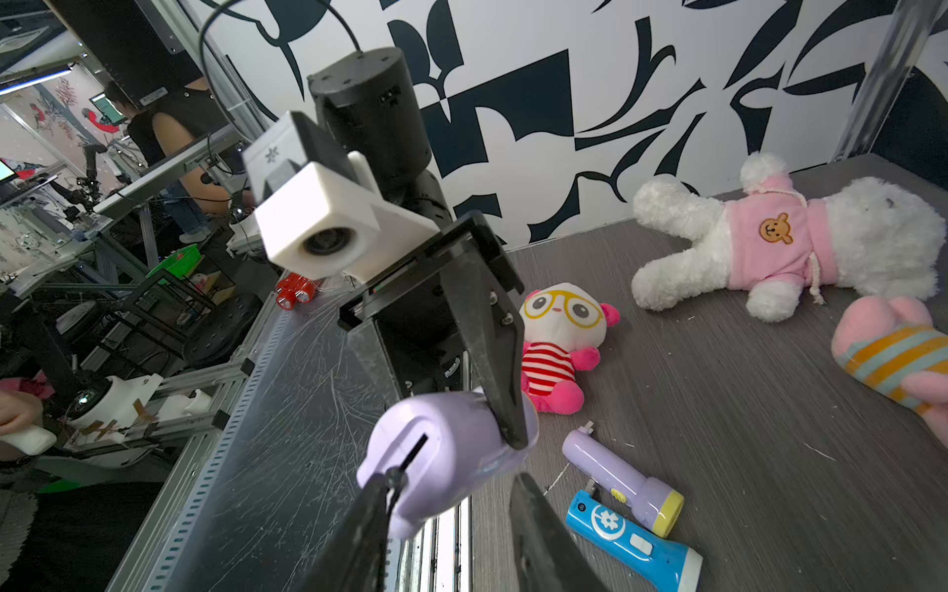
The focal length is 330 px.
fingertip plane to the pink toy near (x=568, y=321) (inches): 13
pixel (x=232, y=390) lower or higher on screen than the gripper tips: higher
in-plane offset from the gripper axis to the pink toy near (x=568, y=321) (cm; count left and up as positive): (-15, -14)
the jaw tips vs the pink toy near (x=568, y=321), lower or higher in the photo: lower
